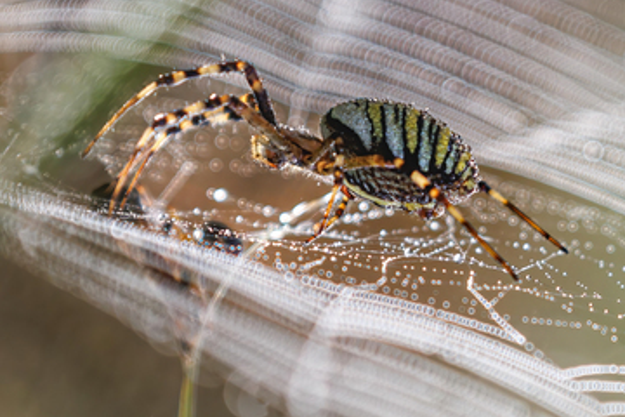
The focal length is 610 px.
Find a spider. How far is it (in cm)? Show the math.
Position in the image: (339, 155)
Edge pixels: (124, 106), (565, 249)
Apparent size = sqrt((565 - 124)^2 + (249 - 106)^2) = 464 px
Real size: about 3.9 cm
Depth = focal length * real size / apparent size = 610 * 3.9 / 464 = 5.1 cm
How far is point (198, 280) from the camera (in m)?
0.044
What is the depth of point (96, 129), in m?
0.052
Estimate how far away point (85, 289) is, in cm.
4.5
